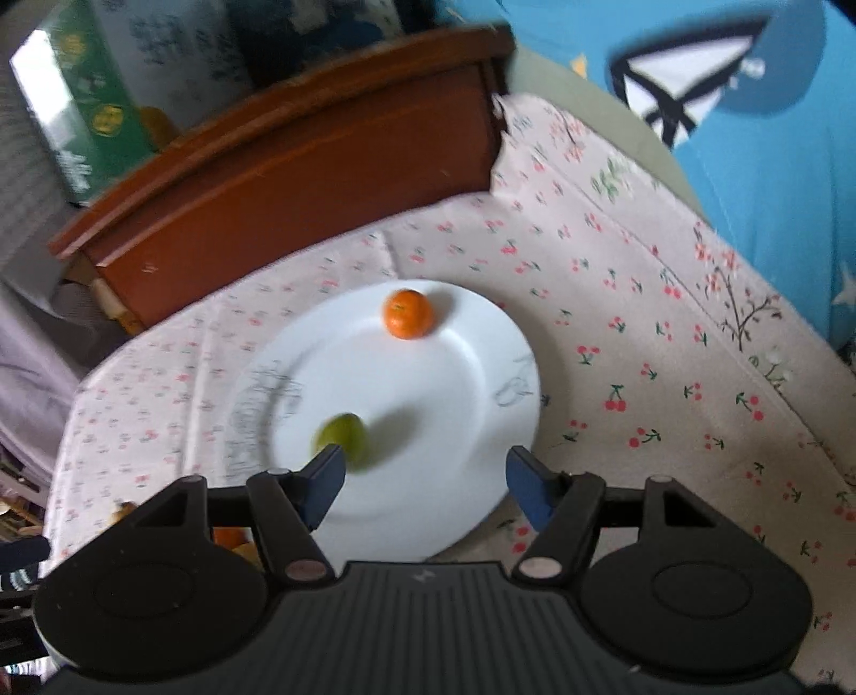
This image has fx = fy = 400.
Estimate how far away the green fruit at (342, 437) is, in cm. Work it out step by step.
True size ≈ 2.8 cm
Edge pixels: (319, 428), (367, 448)
Size in pixels = √((367 − 319)² + (448 − 428)²) = 52 px
Depth = focal length × true size ÷ size in pixels = 400 × 2.8 ÷ 52 = 21.5 cm
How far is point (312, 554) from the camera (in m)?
0.06
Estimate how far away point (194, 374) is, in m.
0.32
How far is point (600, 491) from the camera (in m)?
0.08
